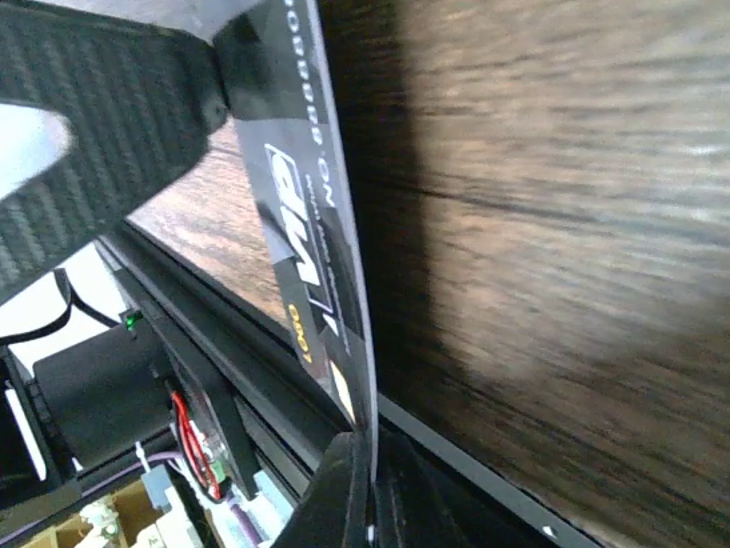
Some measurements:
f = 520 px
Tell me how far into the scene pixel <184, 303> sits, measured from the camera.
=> ~24.2 centimetres
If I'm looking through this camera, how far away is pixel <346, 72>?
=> ~6.4 centimetres
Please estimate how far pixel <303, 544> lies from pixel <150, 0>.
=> ~11.0 centimetres
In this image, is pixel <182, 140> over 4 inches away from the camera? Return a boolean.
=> False
